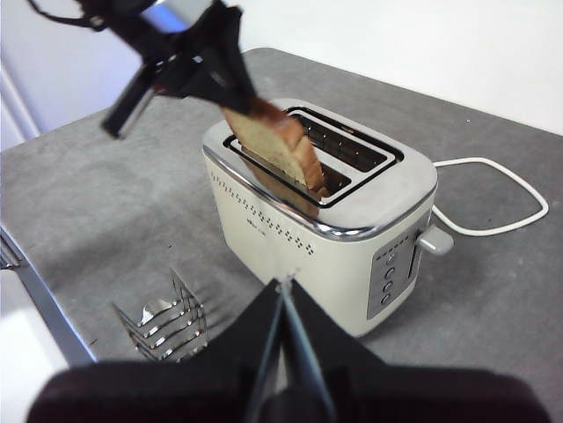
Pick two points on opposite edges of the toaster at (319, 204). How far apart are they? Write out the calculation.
True span ≈ 26.9 cm
Edge pixels: (204, 136), (419, 263)
Span in pixels = √((419 - 204)² + (263 - 136)²) = 250 px
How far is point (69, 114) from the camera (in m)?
1.424
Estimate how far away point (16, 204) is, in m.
0.662
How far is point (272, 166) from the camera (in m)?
0.385
